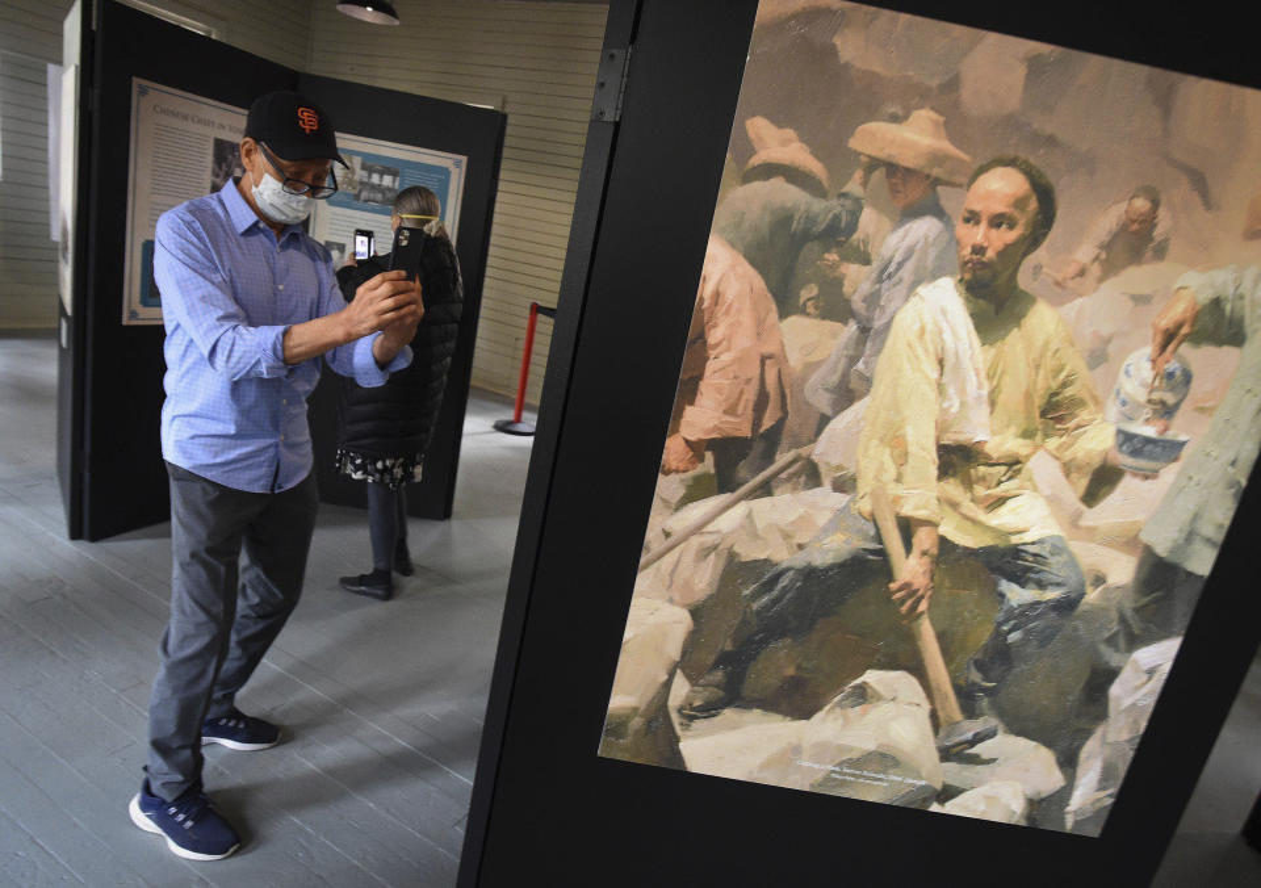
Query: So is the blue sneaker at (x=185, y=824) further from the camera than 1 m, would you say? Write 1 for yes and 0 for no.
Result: 1
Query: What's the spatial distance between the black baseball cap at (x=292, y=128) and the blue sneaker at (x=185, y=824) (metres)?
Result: Just about 1.51 m.
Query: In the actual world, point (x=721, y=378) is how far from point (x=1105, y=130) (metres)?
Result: roughly 0.64 m
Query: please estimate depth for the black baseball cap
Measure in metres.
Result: Close to 1.91 m.
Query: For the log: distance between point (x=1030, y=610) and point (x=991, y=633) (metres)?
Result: Around 0.07 m, point to point.
